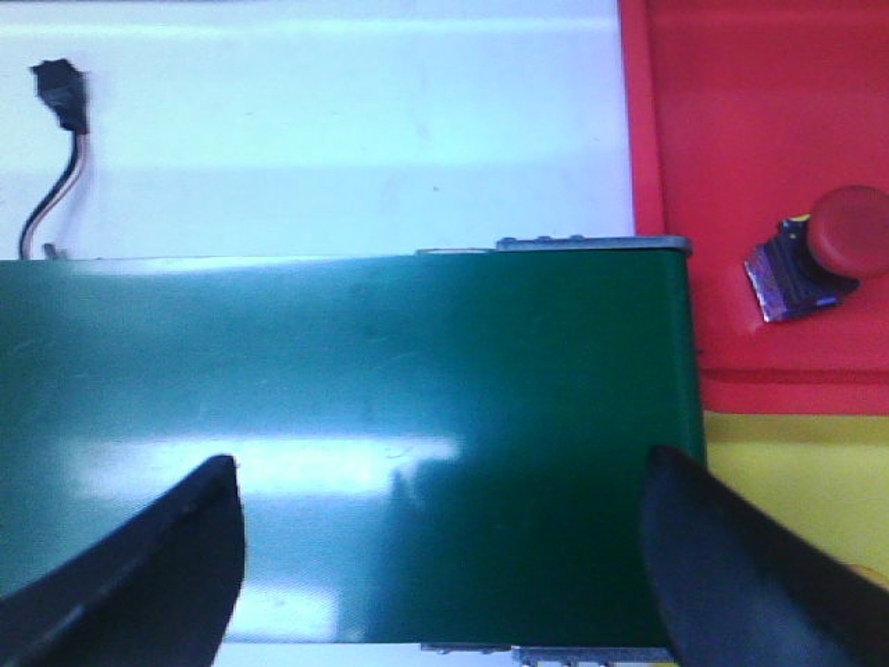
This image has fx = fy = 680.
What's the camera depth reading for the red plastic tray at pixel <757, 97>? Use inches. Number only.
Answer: 14.5
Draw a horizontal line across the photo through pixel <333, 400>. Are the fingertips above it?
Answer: no
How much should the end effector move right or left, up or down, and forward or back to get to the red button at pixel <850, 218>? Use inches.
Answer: right by 6.1; up by 0.5; forward by 6.6
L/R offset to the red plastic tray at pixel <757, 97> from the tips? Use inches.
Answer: right by 6.5
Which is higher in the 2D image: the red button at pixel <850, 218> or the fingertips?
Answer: the red button at pixel <850, 218>
